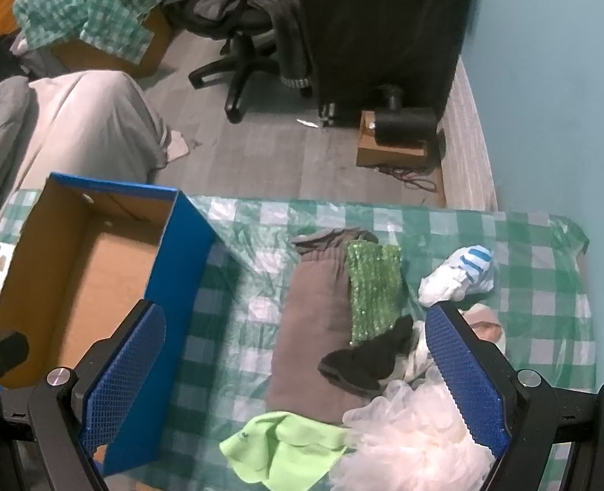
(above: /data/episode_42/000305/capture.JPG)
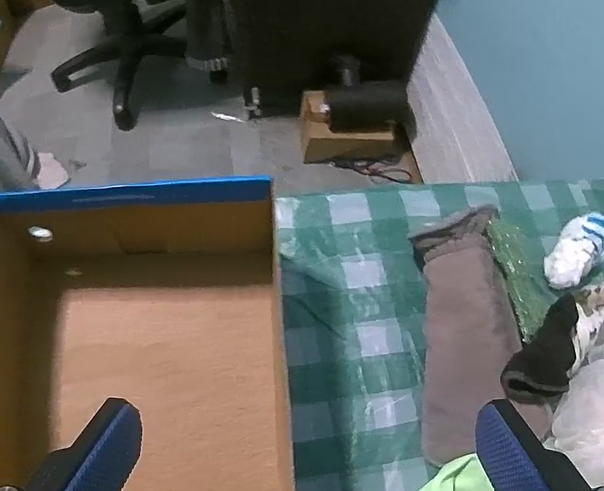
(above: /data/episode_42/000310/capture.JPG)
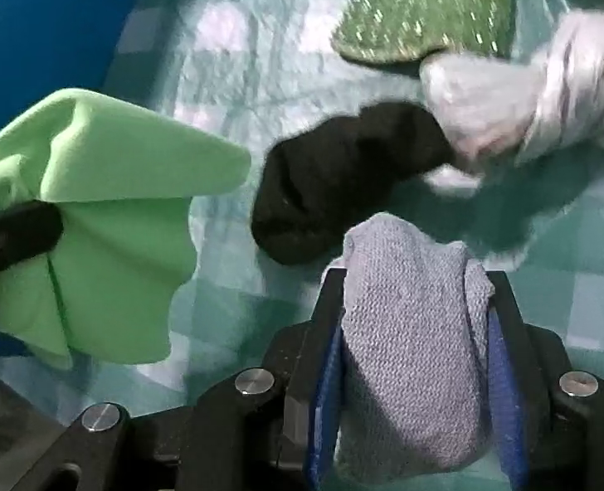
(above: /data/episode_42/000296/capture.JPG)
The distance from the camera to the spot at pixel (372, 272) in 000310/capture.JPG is 39.0 cm.
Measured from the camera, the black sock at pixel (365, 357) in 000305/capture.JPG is 30.5 cm away.
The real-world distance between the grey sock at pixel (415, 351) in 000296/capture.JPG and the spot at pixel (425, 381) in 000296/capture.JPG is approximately 0.6 cm.
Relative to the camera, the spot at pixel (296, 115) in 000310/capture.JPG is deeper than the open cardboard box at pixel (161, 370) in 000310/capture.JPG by 102.1 cm.
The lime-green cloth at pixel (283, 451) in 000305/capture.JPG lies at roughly 33.2 cm from the camera.
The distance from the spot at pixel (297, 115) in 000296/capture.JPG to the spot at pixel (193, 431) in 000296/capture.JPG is 18.3 cm.
